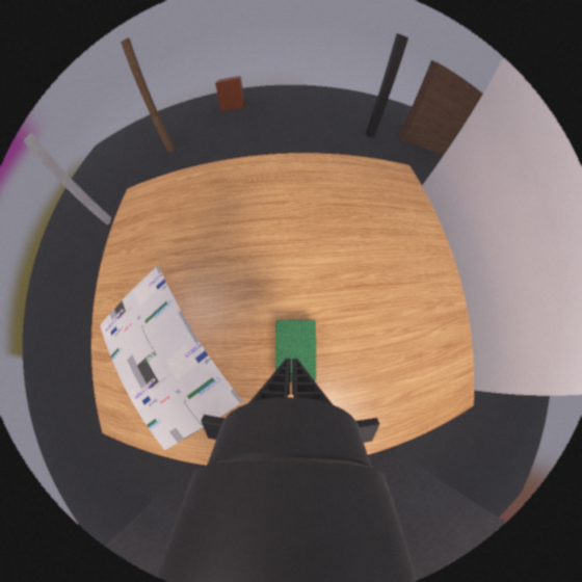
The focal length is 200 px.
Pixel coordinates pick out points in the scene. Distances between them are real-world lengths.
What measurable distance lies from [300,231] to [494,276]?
1.633 ft

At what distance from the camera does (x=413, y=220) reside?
0.370m

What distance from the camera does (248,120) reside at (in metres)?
1.766

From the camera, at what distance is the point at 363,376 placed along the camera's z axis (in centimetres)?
28.1

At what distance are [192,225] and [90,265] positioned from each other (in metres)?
1.957

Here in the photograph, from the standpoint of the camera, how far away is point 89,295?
3.667 feet

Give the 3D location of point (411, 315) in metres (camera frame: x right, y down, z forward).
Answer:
(0.219, 0.044, 0.310)

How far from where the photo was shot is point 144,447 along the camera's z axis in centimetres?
22.3

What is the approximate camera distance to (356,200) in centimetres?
37.6

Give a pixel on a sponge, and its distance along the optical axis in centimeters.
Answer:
(296, 343), 26.3 centimeters

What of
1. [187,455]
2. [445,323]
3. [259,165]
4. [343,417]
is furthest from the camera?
[259,165]

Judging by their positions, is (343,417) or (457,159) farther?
(457,159)

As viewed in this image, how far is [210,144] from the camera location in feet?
5.256

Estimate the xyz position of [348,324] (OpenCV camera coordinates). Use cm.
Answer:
(9.3, 5.4, 30.5)

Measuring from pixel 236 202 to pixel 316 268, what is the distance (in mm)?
216

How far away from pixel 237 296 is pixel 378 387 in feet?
0.916

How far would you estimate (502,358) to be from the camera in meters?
0.261

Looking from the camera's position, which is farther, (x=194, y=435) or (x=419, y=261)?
(x=419, y=261)
